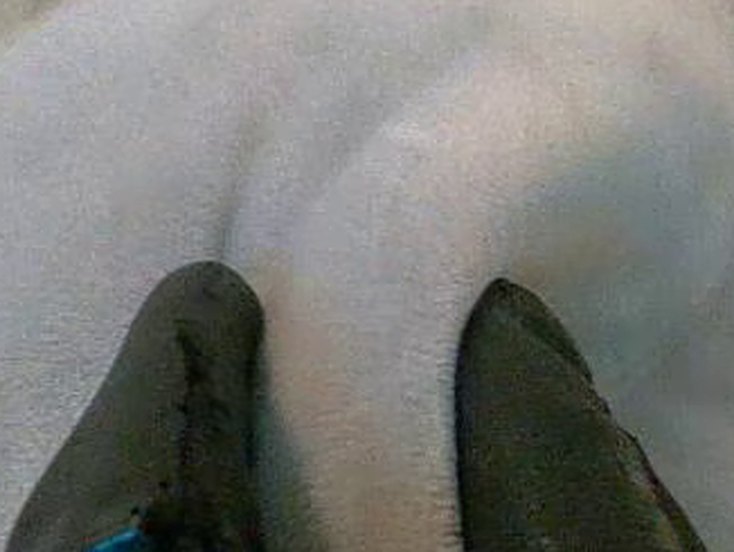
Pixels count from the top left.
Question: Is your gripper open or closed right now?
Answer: My gripper is open, with a gap between its two fingers.

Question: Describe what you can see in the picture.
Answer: Two dark gripper fingers reach in from the bottom edge over a soft, pale, fuzzy-looking surface with gentle folds, and a bit of blue shows at the lower left.

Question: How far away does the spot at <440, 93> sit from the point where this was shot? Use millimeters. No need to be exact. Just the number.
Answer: 110

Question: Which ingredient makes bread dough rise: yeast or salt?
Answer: Yeast

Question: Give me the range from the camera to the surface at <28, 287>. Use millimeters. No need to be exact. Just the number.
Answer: 112

